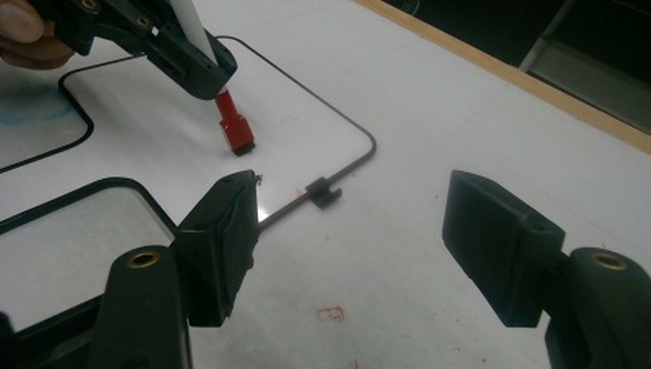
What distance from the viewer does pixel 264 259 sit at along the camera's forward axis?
0.184m

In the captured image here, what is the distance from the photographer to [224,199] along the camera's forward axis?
0.271 ft

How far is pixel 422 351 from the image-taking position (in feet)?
0.543

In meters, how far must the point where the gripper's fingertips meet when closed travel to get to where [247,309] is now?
0.088

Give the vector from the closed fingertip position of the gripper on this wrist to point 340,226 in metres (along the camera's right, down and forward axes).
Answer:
(0.001, 0.017, 0.095)

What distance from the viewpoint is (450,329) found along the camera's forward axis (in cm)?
17.6

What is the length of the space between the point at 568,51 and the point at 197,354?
166.2cm

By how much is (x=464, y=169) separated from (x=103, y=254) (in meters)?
0.249

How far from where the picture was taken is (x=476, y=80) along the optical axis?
367 millimetres

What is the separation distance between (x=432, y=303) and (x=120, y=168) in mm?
201

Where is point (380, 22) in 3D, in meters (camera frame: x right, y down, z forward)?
(0.072, -0.210, 0.427)

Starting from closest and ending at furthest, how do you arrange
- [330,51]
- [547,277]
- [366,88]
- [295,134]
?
[547,277] < [295,134] < [366,88] < [330,51]

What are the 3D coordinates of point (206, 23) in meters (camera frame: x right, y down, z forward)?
(-0.123, -0.170, 0.348)

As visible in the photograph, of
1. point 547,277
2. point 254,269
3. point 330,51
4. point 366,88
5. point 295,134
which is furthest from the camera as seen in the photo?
point 330,51

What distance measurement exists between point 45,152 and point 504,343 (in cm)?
29.1

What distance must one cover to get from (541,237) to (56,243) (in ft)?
0.687

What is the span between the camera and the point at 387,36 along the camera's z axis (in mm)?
403

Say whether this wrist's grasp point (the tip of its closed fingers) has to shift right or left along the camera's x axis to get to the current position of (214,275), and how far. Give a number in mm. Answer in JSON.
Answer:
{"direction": "left", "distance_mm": 33}

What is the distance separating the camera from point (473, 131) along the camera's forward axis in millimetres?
302

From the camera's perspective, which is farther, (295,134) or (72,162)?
(295,134)

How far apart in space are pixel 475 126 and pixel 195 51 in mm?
247

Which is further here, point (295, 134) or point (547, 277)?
point (295, 134)

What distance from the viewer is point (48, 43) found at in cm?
19.2

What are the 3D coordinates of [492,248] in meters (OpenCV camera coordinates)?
(0.042, 0.016, 0.082)

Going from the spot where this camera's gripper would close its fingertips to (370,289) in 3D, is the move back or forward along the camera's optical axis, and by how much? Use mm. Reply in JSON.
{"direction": "forward", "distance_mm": 70}

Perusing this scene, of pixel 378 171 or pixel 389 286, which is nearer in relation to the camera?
pixel 389 286

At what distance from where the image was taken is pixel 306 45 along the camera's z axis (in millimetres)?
353
